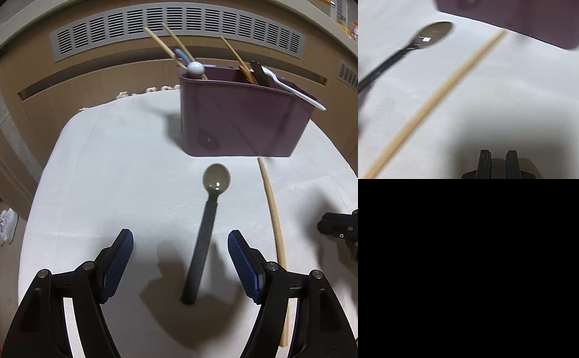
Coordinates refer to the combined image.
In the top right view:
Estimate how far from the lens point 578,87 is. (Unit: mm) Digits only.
142
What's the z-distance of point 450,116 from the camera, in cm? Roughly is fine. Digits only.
15
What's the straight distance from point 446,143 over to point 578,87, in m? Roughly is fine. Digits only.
0.11
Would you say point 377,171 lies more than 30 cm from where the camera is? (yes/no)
No
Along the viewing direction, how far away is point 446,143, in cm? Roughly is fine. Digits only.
14
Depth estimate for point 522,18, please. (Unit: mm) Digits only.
165
